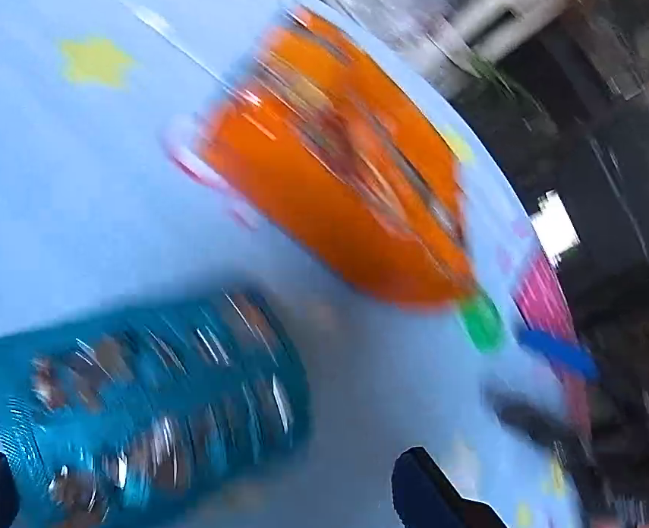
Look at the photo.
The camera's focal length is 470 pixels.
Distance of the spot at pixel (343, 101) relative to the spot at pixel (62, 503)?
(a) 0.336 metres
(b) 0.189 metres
(b) 0.189 metres
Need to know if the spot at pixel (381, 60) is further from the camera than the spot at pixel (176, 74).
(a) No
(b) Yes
(b) Yes
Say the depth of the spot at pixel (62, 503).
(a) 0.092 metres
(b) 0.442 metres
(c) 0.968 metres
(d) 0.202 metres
(a) 0.092 metres
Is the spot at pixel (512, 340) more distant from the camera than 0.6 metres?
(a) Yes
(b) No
(b) No
